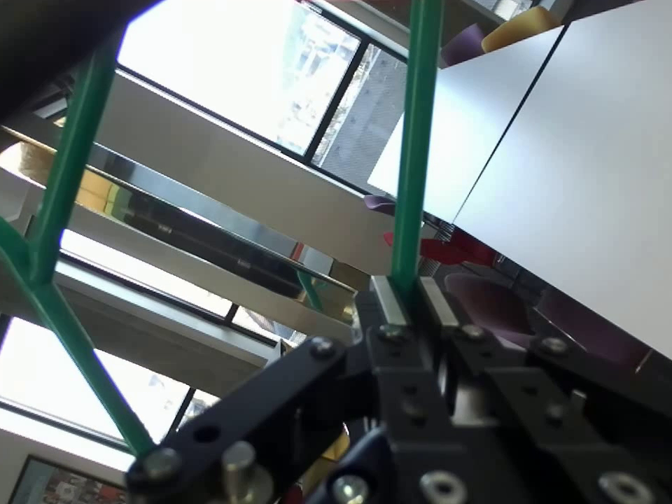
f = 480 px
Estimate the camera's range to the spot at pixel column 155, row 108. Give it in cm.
300.1 cm
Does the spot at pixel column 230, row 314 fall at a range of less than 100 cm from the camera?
no
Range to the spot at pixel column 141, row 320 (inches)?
129.7 in
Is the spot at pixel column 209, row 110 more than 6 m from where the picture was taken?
no
